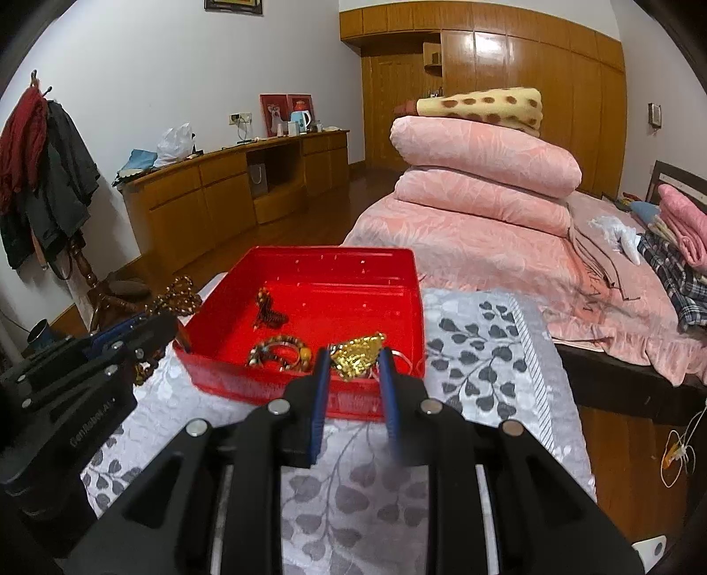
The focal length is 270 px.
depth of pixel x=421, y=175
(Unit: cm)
83.8cm.
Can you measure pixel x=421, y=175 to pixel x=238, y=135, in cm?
185.0cm.
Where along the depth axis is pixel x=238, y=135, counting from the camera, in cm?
188.2cm.
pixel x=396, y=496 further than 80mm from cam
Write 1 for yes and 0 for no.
1
